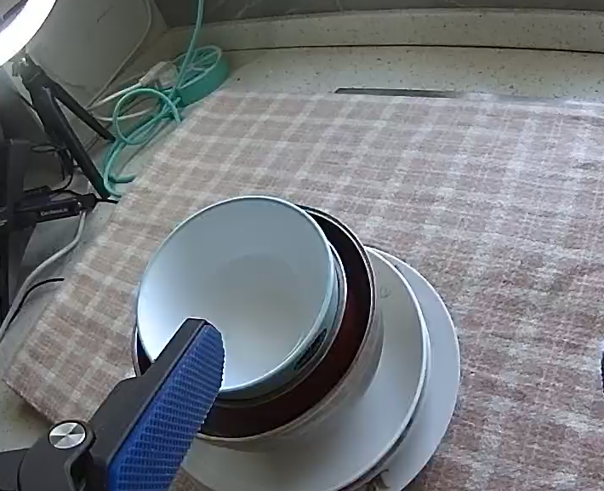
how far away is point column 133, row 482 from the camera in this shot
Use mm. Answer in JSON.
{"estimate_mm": 81}
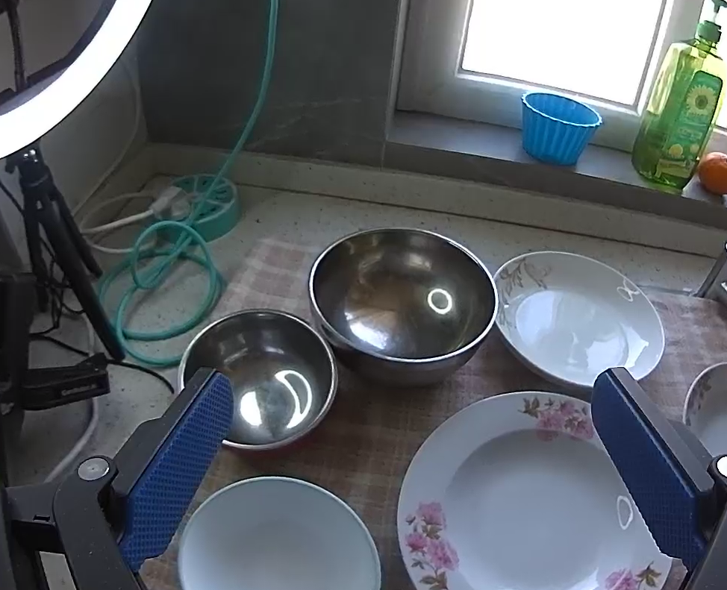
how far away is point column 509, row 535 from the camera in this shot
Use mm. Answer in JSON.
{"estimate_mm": 275}
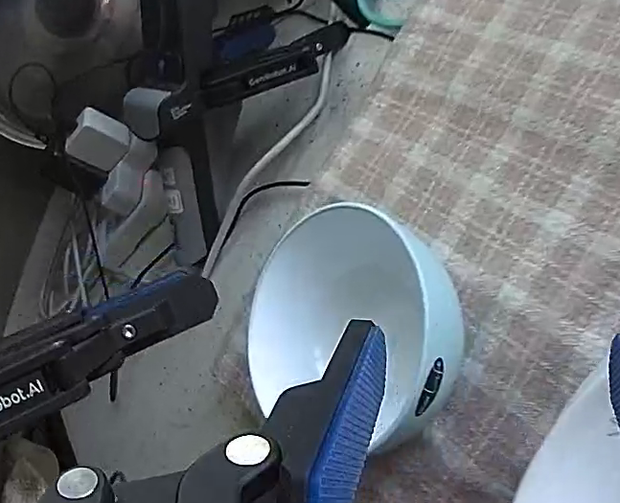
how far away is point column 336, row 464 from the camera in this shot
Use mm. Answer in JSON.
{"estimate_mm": 90}
